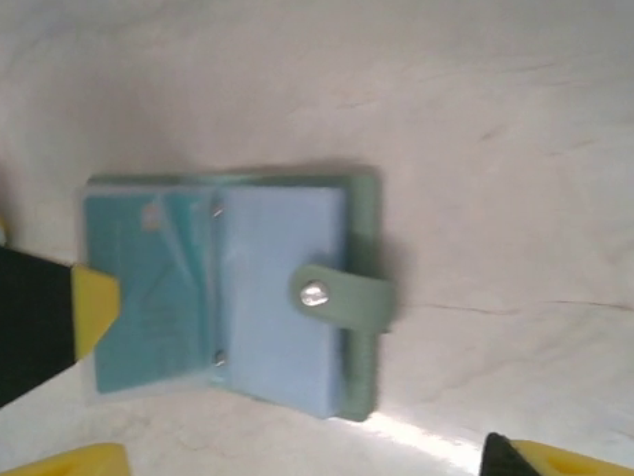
1. From the camera's point of view, is the point at (24, 293) or the point at (112, 257) farther away?
The point at (112, 257).
2. i need the depth for the point at (314, 278)
(Unit: cm) Round it. Write numbers in words.
Twenty-one centimetres.
3. What distance is the point at (228, 241) from the camera at? (Unit: cm) Round it. Write numbers in words.
Twenty-four centimetres.
4. What distance is the point at (193, 299) from the camera at? (Unit: cm) Round it. Write numbers in words.
Twenty-four centimetres.
5. Is the camera more than 10 centimetres away from the point at (451, 24)?
Yes.
